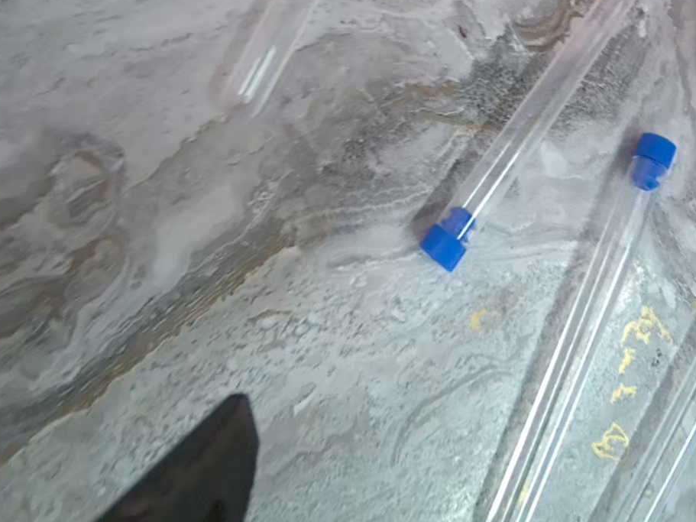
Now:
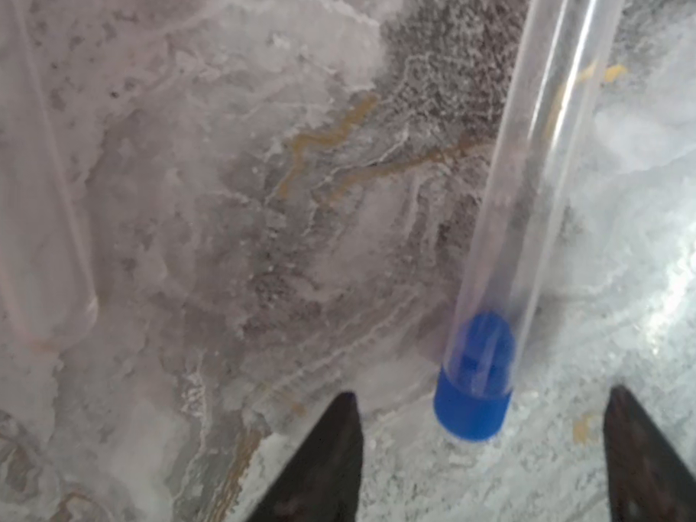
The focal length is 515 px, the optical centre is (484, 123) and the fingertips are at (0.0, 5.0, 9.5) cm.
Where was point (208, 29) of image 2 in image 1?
[402, 21]
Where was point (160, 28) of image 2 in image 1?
[382, 9]
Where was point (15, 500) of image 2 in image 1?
[59, 223]
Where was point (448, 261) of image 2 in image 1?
[451, 180]
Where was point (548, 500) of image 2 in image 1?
[436, 370]
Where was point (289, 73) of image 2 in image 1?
[426, 57]
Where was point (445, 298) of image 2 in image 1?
[440, 200]
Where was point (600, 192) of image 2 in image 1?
[532, 179]
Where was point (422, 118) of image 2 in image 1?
[472, 105]
